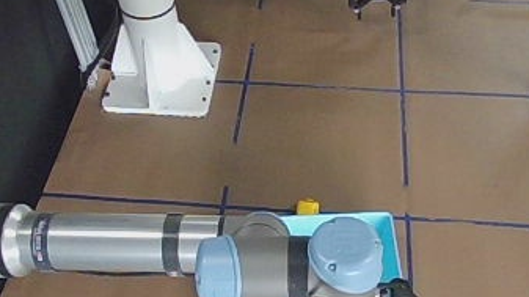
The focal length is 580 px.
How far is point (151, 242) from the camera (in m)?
0.719
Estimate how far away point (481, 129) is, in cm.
139.4
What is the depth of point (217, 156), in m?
1.340
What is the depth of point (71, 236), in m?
0.718
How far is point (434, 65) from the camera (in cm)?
152.6
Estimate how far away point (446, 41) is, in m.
1.580
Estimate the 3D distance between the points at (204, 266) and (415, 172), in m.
0.819
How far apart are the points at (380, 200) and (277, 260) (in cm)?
70.8
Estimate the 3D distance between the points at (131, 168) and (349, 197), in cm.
49.9
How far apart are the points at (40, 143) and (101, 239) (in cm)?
87.7
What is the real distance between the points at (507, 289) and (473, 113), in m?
0.489
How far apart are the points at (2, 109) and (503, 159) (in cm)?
112.1
